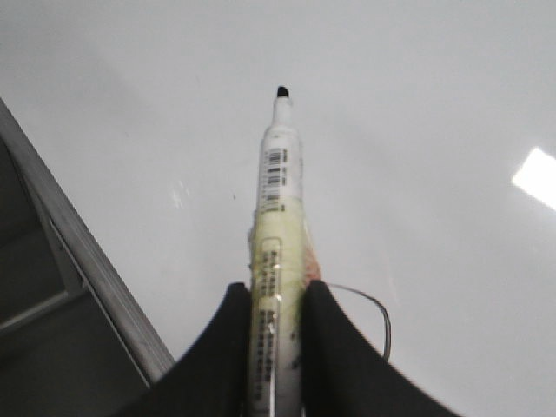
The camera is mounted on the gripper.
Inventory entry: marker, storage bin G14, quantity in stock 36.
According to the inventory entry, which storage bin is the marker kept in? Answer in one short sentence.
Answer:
The marker is kept in storage bin G14.
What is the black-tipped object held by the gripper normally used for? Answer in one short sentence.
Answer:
It is used for writing or drawing.
Distance of pixel (148, 30) from the lens? Give it in mm. Number only.
Answer:
371
From this vantage point, how far off is the marker at pixel (278, 182)? Give it in mm. Number only.
Answer:
128
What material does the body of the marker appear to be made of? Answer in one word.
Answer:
Plastic
What depth does the camera see pixel (127, 116) at? Give it in mm. Number only.
Answer:
340
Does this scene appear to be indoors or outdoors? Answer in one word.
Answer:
Indoors
